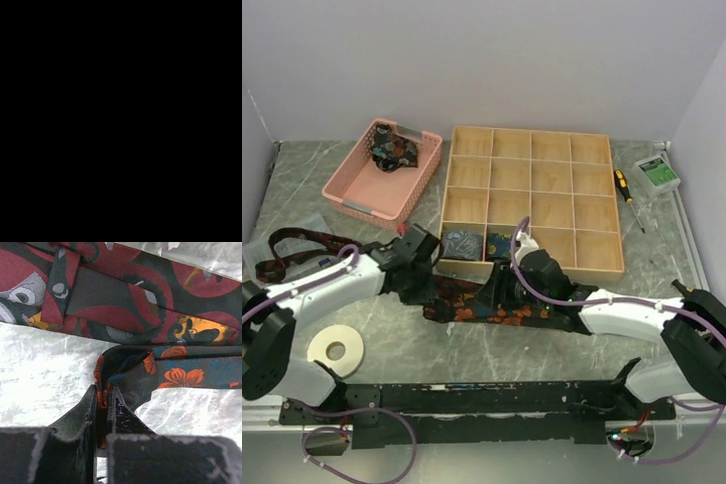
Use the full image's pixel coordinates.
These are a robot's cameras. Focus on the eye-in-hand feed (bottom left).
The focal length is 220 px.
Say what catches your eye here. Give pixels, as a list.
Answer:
- orange-flowered tie (214, 374)

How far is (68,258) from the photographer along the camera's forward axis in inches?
4.79

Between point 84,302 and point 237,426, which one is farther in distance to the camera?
point 237,426

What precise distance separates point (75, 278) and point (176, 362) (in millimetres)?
105

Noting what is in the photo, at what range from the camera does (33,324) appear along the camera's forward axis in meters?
0.146

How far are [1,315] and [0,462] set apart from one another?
0.131 m

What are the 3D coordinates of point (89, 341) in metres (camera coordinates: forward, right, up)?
(0.170, -0.025, 0.017)

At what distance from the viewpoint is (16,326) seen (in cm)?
15.1

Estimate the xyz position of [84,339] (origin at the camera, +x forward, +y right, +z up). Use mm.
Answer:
(168, -28, 18)

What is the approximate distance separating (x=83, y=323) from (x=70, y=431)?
0.313ft

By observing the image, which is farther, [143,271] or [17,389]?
[17,389]

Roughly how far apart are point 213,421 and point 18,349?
22.6 cm

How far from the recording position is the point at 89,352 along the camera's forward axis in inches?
6.88

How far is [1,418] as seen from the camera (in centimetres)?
18.8

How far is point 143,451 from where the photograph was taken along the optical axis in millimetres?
32

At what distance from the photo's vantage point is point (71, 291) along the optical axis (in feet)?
0.429

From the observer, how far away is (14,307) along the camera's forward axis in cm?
13.7
